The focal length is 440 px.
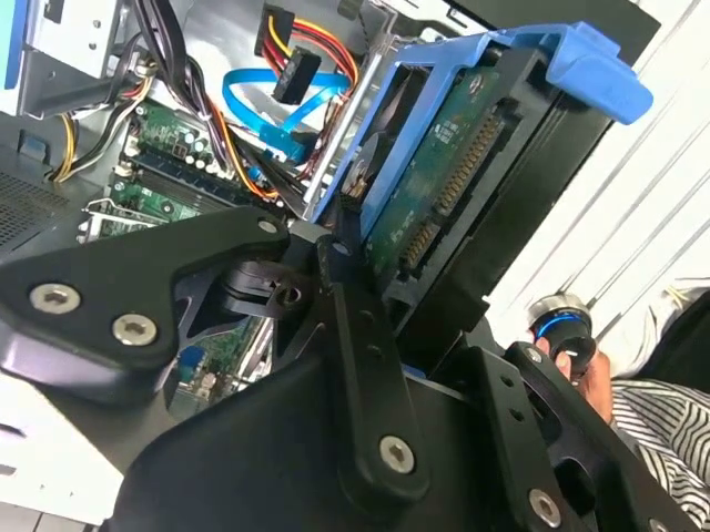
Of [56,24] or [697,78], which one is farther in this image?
[697,78]

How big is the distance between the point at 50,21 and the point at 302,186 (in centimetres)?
17.2

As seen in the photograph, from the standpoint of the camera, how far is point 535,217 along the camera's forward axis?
0.10 meters

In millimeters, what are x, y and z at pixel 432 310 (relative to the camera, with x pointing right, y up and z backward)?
(20, -12, -110)

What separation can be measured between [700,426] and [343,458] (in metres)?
0.80

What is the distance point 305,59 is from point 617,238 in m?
0.38

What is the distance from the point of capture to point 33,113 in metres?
0.23

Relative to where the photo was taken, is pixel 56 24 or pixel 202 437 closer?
pixel 202 437

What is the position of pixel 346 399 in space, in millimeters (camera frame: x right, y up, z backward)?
(-1, -21, -69)

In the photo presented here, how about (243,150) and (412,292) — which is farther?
(243,150)

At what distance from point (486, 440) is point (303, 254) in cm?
6.4

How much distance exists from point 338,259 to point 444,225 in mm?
28

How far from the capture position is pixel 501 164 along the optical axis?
9.6 centimetres

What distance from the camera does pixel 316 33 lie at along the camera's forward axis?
24.6 cm

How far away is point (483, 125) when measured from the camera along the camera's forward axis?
10.0cm

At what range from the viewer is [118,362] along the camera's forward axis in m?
0.06

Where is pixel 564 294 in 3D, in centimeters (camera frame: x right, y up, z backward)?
(22.4, -3.2, -46.4)

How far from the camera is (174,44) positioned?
0.24 m

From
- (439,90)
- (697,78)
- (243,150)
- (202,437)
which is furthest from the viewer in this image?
(697,78)

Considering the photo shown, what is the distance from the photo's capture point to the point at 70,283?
0.221 ft

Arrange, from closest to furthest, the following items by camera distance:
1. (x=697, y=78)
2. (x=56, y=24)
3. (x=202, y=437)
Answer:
(x=202, y=437) < (x=56, y=24) < (x=697, y=78)

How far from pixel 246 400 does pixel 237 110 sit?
0.17m

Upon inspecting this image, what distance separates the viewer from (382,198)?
0.14 meters
